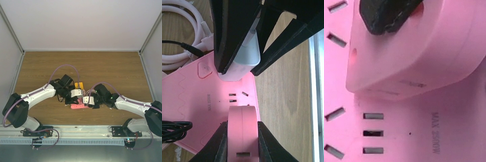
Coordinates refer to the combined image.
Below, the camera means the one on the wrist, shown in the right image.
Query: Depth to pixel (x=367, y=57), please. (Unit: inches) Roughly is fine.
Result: 4 in.
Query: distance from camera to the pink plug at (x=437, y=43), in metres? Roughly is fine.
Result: 0.07 m.
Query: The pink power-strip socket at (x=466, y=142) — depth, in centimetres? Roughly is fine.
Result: 12 cm.
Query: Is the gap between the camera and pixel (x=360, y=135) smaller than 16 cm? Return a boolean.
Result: True
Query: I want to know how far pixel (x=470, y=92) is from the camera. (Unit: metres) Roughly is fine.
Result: 0.13 m.
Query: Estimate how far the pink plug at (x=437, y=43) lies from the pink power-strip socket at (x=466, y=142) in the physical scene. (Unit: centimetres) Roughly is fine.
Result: 6 cm.
